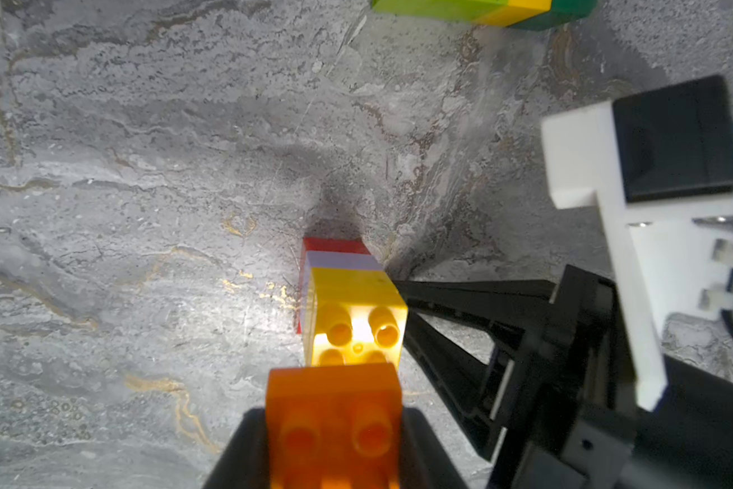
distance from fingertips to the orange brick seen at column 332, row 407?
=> 1.4 cm.
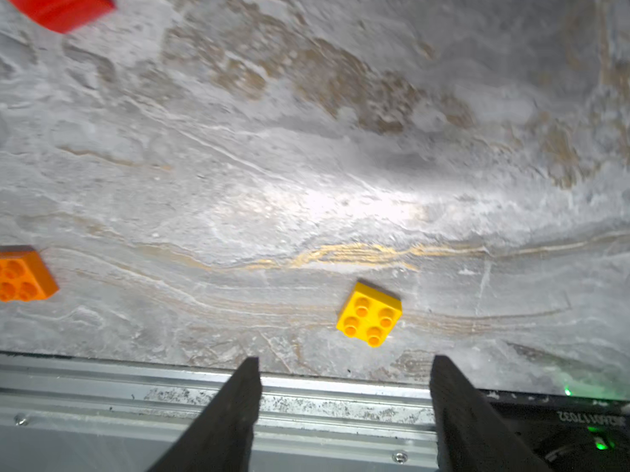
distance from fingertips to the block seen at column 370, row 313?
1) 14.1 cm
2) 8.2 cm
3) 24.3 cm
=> 2)
